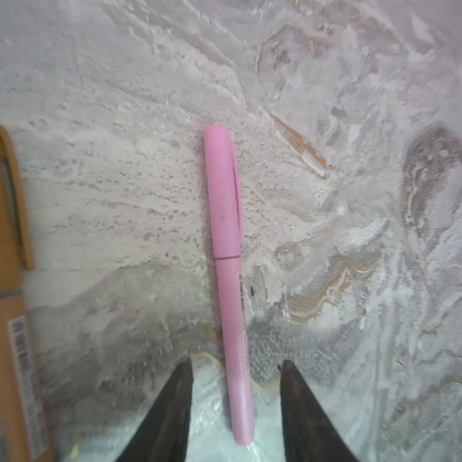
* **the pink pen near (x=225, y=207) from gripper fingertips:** 6.5 cm
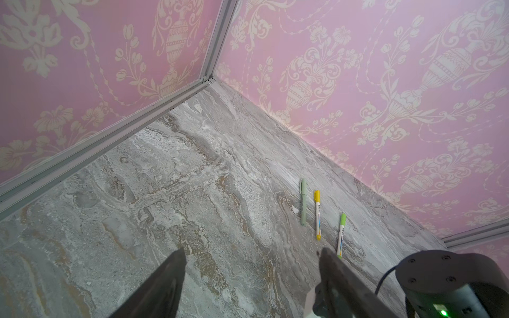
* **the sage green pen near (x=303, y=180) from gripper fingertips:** 44.2 cm
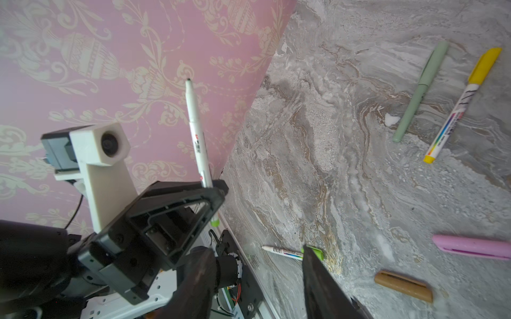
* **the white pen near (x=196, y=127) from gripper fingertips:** 10.1 cm
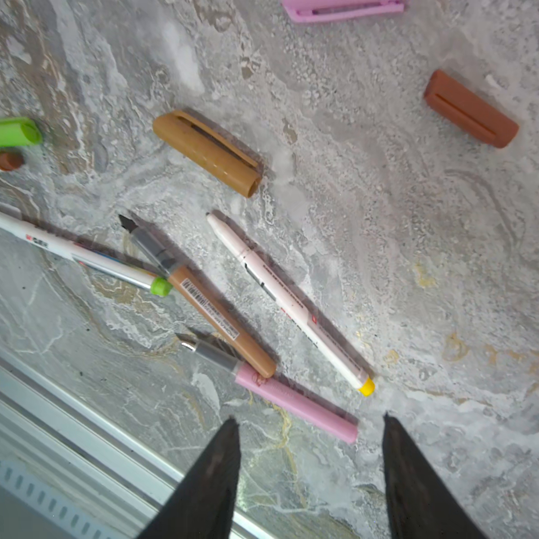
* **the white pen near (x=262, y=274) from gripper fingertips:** 8.6 cm
